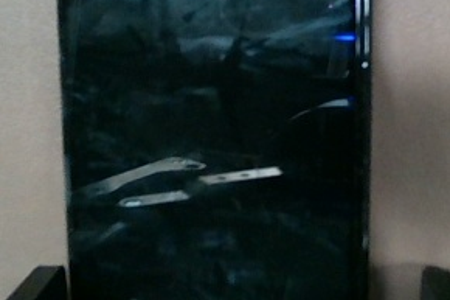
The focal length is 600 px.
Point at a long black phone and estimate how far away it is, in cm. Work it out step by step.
Location: (211, 126)
Opposite edges: (64, 146), (370, 146)
Size in pixels = 370 - 64 = 306 px
True size ~ 7.1 cm
Depth = focal length * true size / size in pixels = 600 * 7.1 / 306 = 13.9 cm
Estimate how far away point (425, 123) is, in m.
0.139
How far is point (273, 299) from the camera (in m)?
0.138
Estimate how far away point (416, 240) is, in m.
0.143
